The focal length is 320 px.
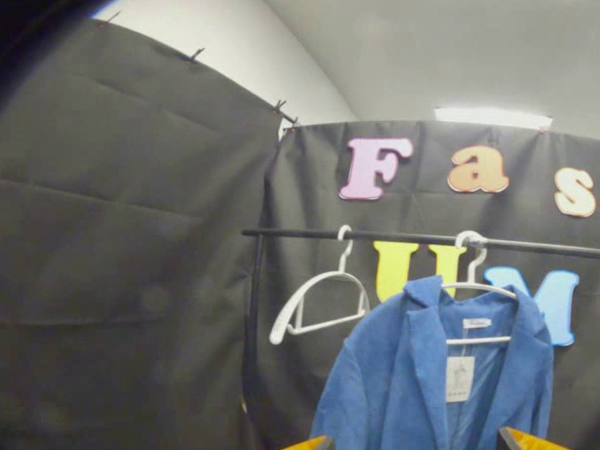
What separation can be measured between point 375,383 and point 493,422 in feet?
0.845

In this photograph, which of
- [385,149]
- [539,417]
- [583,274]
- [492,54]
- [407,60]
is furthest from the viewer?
[407,60]

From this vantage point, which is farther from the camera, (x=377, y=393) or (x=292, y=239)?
(x=292, y=239)

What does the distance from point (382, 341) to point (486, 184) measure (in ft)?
3.133

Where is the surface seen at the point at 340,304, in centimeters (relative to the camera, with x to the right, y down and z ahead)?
(14.4, 32.7, 110.4)

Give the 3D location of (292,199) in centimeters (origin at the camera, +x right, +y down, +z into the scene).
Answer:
(-3.9, -12.7, 139.0)

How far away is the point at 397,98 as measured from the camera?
281.9 cm

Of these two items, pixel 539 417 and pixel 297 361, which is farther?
pixel 297 361

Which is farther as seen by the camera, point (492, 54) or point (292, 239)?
point (492, 54)

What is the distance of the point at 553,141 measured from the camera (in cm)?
90.0

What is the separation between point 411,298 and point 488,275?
2.380ft

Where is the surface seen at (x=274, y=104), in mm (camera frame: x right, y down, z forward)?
(-201, -777, 1690)

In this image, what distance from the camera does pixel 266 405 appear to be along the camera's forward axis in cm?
113.3

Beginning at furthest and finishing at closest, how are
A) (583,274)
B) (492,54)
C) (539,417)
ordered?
(492,54) → (583,274) → (539,417)

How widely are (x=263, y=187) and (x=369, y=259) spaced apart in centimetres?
64.3

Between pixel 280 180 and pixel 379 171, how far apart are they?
0.450m

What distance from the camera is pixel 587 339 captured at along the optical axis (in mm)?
633

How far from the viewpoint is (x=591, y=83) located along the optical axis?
151.0 centimetres

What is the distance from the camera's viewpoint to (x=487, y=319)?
0.435 m

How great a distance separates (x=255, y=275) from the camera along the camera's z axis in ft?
2.354

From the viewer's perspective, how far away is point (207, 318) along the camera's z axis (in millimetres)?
1094

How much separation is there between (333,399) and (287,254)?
0.905 meters

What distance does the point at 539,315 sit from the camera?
0.391 m
